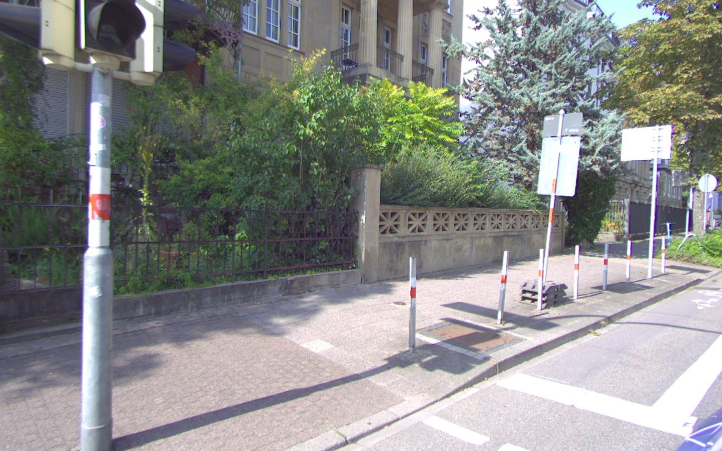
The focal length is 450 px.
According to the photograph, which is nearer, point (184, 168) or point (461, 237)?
point (184, 168)

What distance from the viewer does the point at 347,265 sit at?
784 cm

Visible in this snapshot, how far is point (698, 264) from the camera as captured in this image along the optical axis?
14.6 meters

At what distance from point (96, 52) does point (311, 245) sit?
518 centimetres

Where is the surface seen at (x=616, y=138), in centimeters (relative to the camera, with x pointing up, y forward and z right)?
(251, 1383, 763)

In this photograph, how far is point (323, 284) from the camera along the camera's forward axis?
23.7 feet

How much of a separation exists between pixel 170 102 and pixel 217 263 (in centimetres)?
309

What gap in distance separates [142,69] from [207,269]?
4032mm

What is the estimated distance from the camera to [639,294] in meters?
8.46

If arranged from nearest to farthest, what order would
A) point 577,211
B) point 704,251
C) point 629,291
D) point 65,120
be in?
point 629,291
point 65,120
point 704,251
point 577,211

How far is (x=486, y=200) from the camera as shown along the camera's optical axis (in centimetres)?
1174

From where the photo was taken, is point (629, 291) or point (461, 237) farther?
point (461, 237)

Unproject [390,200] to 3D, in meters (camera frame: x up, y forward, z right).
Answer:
(0.48, 8.90, 0.56)

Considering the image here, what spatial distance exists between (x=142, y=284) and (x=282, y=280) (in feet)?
6.44

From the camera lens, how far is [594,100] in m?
15.9

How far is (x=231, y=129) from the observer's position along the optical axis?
8.07 meters

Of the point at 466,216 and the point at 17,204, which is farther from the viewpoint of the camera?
the point at 466,216

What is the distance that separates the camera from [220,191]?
8431mm

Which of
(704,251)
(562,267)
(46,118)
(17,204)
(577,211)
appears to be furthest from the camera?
(577,211)

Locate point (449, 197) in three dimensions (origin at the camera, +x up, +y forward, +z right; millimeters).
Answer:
(603, 10153, 1961)

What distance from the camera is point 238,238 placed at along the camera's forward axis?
704cm

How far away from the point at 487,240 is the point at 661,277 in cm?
389

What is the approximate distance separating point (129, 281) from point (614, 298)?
25.0 feet
